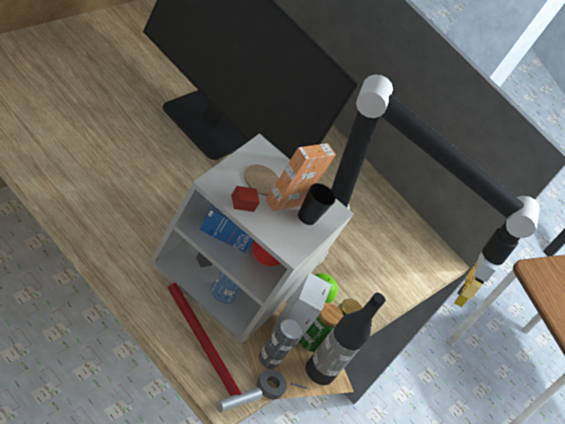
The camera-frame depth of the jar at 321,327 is 8 ft.
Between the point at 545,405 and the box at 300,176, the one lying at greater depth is the point at 545,405.
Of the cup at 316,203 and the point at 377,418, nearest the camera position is the cup at 316,203.
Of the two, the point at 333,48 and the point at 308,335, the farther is the point at 333,48.
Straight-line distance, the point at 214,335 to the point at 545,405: 6 ft.
